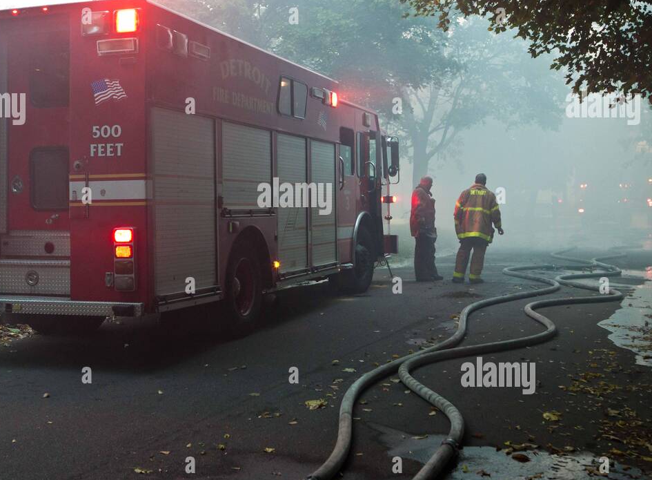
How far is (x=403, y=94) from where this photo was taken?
3051cm

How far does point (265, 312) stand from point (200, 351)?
3.00m

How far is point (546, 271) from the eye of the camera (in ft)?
59.8

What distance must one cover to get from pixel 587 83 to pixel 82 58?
596 cm

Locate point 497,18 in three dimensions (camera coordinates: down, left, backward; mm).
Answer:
(-2663, -2063, -9785)

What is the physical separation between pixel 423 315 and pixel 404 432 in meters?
5.58

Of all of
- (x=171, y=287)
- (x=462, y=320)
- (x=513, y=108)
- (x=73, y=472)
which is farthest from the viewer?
(x=513, y=108)

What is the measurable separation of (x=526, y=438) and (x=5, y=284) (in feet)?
17.4

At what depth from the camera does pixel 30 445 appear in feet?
16.7

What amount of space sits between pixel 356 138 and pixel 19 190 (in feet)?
21.2

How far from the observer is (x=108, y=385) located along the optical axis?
6.88 m

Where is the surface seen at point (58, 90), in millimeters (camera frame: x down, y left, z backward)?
(-1522, 2726, -8153)

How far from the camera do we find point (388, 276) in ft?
57.7

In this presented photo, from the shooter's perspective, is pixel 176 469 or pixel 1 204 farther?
pixel 1 204

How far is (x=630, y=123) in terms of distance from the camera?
59635 mm

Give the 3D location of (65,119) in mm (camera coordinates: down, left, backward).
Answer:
(-1224, 2636, -8098)

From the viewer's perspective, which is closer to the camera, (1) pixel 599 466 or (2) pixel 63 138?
(1) pixel 599 466

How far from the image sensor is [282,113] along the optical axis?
10.3m

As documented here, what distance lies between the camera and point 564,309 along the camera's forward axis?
39.0 feet

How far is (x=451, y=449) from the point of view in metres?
4.80

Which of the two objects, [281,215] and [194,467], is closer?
[194,467]

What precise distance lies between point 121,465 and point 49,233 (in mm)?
4009

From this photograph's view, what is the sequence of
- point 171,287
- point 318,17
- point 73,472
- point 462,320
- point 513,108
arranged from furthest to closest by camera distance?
point 513,108 → point 318,17 → point 462,320 → point 171,287 → point 73,472
